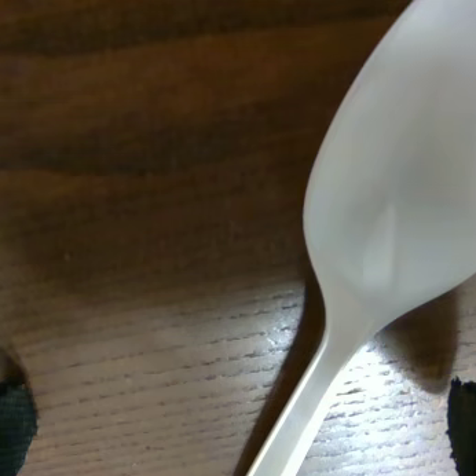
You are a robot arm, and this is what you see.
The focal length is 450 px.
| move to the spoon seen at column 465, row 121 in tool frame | Right: 1.5 inches, then up: 2.3 inches, then forward: 0.1 inches. |
